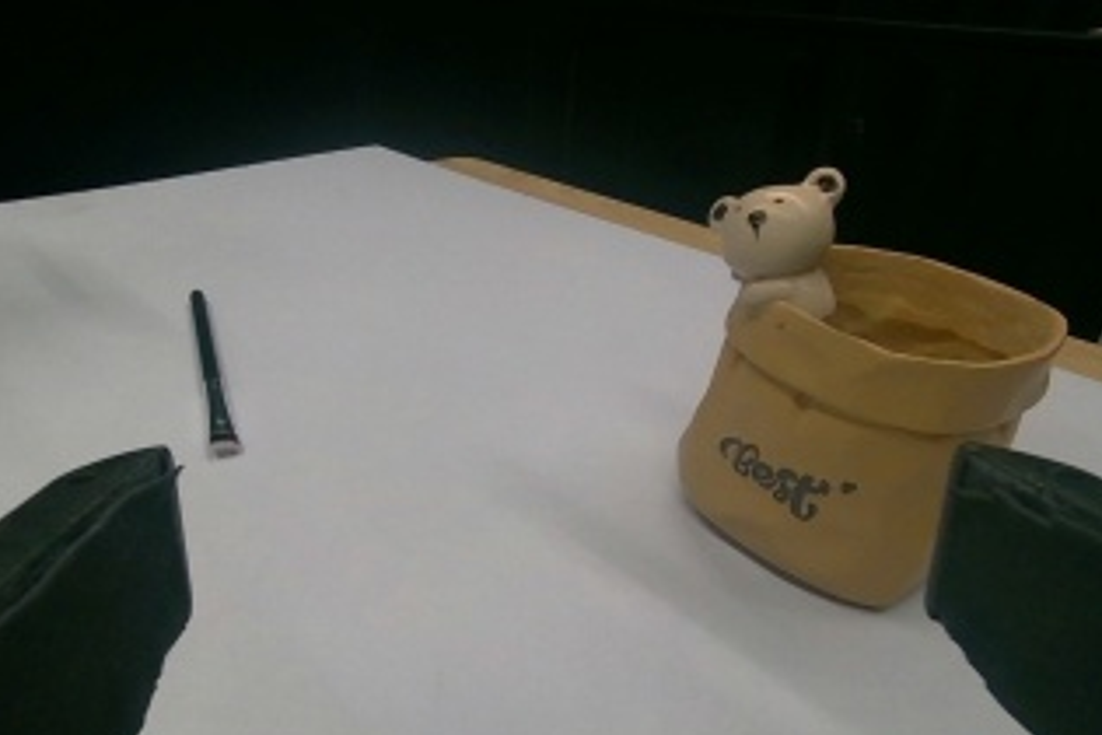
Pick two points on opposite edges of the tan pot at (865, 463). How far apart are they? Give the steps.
Physical size ≈ 9.7 cm
Opposite edges: (728, 537), (906, 256)
Apparent size = √((906 - 728)² + (537 - 256)²) = 333 px
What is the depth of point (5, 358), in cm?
32.4
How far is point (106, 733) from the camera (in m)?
0.07
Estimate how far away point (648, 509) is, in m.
0.25
